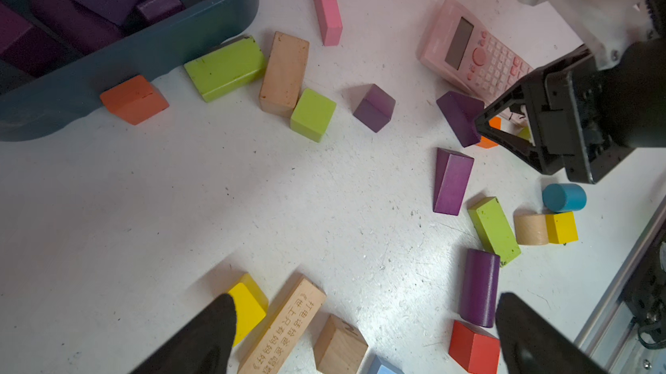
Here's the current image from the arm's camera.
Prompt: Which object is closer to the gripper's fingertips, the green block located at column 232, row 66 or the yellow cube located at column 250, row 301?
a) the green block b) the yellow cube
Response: b

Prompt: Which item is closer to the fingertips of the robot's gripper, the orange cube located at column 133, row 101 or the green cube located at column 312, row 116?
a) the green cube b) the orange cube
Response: a

